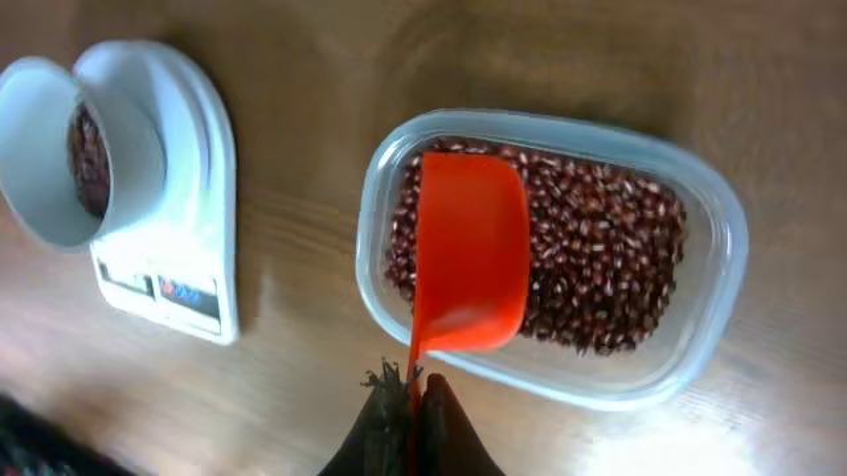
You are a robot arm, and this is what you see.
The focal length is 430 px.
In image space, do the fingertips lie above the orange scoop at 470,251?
no
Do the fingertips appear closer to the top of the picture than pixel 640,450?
yes
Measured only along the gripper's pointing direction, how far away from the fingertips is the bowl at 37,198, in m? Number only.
0.219
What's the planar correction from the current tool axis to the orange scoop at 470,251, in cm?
right by 1.2, up by 2.7
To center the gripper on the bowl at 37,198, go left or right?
left
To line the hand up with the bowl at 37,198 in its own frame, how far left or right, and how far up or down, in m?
left by 0.280, down by 0.032
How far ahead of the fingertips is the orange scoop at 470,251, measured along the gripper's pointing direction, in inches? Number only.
0.7
